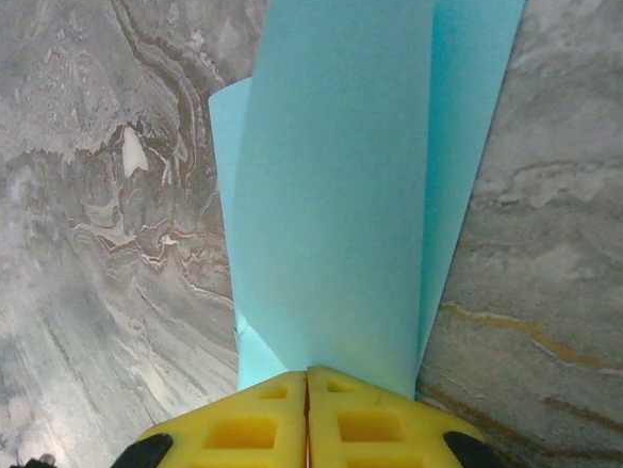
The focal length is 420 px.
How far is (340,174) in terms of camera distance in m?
0.080

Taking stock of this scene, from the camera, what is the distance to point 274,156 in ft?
0.305

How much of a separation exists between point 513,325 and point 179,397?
0.129 meters

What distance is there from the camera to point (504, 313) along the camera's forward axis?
0.209 feet

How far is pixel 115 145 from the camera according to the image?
0.161 m

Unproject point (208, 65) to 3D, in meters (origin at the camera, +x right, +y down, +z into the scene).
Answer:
(-0.027, -0.045, 0.109)

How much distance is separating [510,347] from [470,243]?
0.055ft

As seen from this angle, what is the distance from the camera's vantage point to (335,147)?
0.080 m

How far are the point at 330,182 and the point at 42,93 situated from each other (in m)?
0.219

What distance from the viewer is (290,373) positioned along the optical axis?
0.087m

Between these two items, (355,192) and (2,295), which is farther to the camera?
(2,295)

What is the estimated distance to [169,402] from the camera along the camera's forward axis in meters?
0.160

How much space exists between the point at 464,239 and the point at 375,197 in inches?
0.68

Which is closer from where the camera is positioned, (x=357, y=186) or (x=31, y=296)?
(x=357, y=186)

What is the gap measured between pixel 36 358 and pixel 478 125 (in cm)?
40.7

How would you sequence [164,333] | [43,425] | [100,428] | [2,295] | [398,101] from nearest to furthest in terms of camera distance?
[398,101] < [164,333] < [100,428] < [43,425] < [2,295]

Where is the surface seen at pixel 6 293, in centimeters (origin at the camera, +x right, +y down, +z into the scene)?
(-31.3, 6.1, 41.9)

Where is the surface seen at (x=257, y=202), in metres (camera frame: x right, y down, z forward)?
(-0.013, -0.008, 0.100)

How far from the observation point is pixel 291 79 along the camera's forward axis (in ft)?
0.282

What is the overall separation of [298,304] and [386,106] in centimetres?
4.7

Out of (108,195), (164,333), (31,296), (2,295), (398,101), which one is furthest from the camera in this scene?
(2,295)

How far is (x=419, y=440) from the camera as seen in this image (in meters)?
0.062

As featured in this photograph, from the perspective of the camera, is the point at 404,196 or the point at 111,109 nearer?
the point at 404,196
